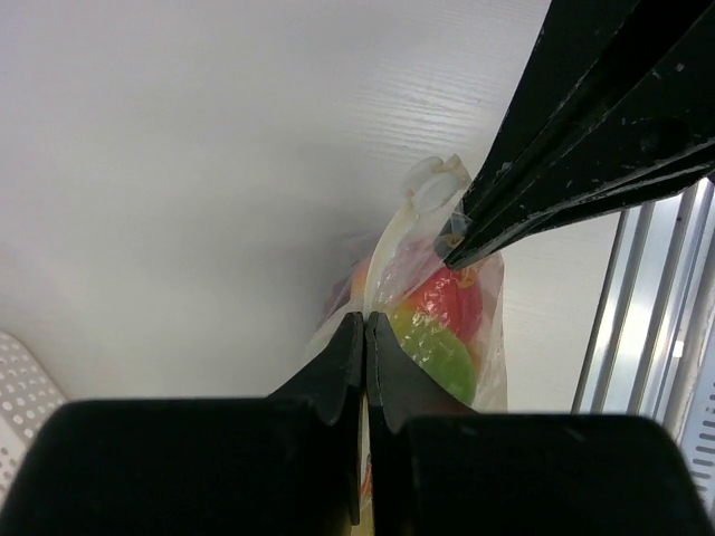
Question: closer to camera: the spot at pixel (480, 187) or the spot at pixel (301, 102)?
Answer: The nearer one is the spot at pixel (480, 187).

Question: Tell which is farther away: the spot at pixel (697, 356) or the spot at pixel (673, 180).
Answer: Farther: the spot at pixel (697, 356)

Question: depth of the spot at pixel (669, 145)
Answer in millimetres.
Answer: It's about 85 mm away.

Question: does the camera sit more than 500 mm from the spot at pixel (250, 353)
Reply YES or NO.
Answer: NO.

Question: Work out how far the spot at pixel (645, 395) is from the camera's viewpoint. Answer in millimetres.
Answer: Roughly 356 mm from the viewpoint.

